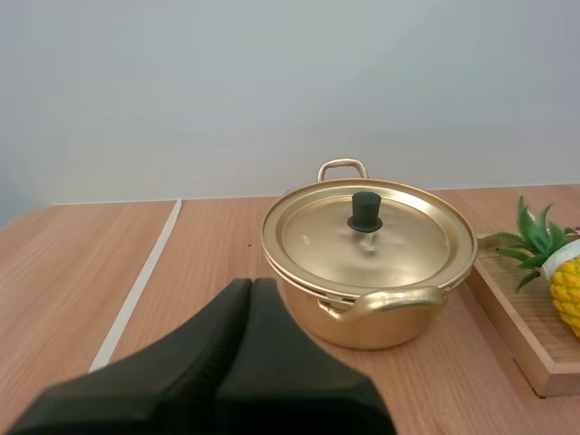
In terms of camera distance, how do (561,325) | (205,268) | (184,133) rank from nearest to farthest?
1. (561,325)
2. (205,268)
3. (184,133)

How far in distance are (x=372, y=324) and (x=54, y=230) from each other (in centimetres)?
41.3

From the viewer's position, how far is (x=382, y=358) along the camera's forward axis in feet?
0.88

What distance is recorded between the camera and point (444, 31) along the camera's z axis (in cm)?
39.8

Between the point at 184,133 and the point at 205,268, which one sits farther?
the point at 184,133

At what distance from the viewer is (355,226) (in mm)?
281

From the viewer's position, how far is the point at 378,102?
0.44m

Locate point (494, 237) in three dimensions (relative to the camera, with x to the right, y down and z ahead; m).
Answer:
(0.200, 0.022, 0.355)

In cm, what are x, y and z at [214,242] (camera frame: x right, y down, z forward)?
(-9.5, 3.0, 41.0)

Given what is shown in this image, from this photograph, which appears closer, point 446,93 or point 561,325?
point 561,325

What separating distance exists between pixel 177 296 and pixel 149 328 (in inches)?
1.61

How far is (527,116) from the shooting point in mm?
452

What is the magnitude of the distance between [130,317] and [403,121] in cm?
38.3

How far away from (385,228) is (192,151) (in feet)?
0.97

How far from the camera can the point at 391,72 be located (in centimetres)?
42.0

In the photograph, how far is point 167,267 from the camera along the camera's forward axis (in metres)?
0.37

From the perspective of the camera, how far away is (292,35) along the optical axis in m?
0.40

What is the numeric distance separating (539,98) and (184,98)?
44.4cm

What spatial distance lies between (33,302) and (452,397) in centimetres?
36.8

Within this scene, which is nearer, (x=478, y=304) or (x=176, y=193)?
(x=478, y=304)

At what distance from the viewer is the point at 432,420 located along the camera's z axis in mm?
226

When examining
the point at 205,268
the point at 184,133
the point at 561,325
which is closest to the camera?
the point at 561,325

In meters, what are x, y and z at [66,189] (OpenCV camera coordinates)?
(-0.321, -0.037, 0.489)
